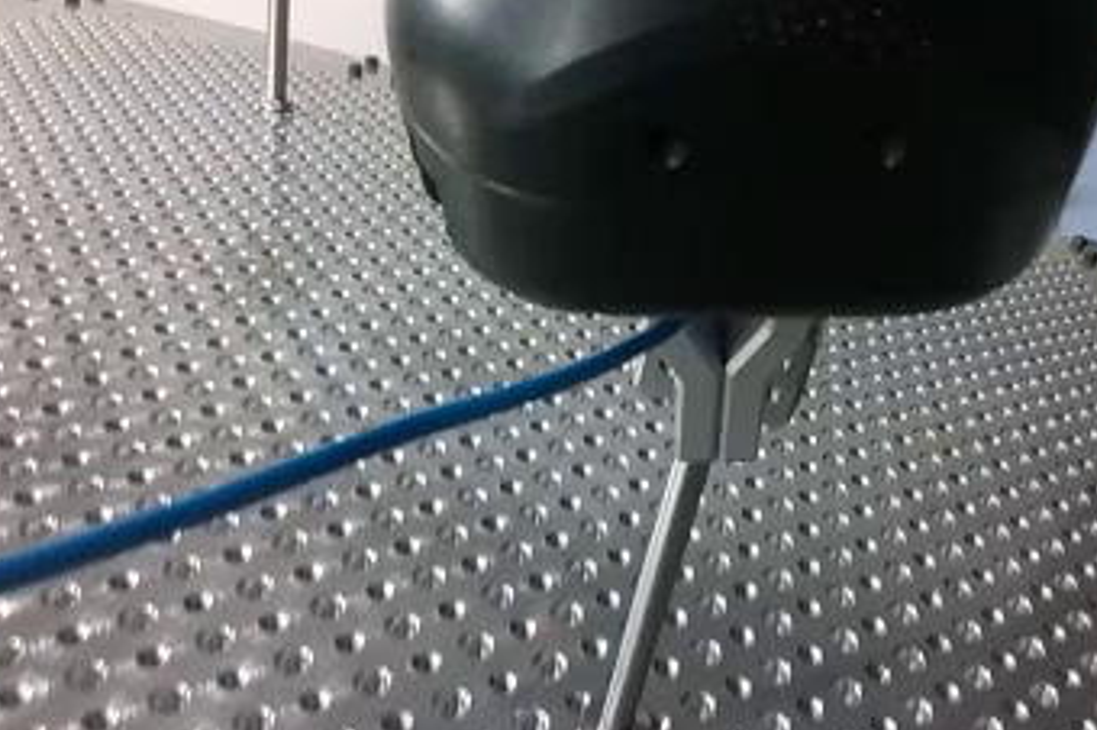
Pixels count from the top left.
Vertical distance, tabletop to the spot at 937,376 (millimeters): 0
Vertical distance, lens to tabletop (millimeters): 191
